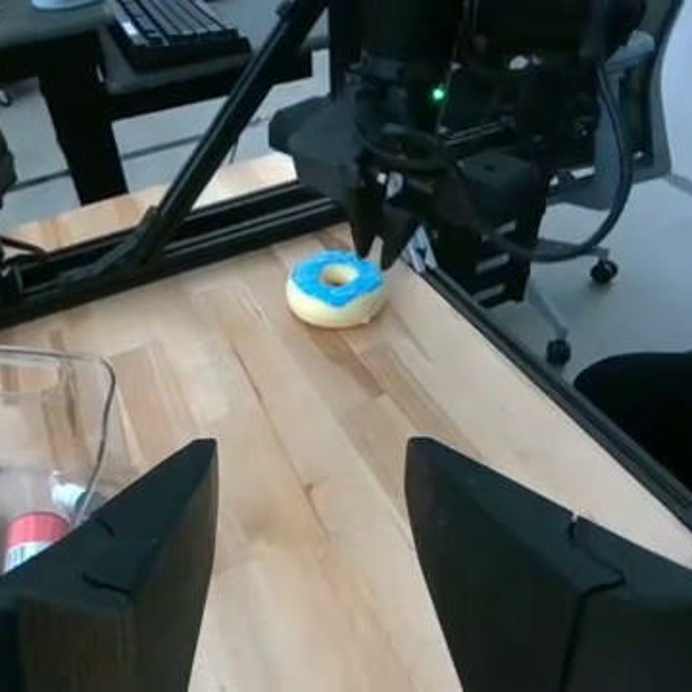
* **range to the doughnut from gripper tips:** 398 millimetres
